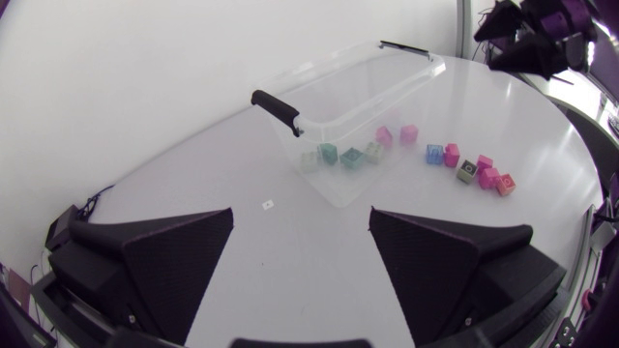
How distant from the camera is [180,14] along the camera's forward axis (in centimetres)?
41.5

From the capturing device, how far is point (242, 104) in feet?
2.143

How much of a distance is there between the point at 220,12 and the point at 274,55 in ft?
0.706

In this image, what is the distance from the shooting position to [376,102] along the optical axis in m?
0.218

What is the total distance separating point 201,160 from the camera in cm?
51.5

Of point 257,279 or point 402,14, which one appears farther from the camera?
point 402,14

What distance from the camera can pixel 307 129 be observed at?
0.213 meters

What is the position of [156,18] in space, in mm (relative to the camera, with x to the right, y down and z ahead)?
(-369, -356, 386)

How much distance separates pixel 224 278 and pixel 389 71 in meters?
0.474

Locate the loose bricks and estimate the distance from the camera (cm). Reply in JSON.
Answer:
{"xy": [468, 169], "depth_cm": 30.3}

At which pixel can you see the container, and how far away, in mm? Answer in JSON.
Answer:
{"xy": [349, 92], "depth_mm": 425}

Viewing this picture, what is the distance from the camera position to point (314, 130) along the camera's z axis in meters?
0.208

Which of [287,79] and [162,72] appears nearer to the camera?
[287,79]

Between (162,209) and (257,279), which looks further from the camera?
(162,209)

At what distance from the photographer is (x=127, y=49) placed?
1.271 ft

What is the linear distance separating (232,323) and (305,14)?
2.486ft

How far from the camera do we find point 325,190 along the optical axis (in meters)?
0.343

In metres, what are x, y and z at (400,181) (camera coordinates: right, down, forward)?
(0.171, 0.040, 0.345)

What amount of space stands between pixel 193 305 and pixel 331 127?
177 mm
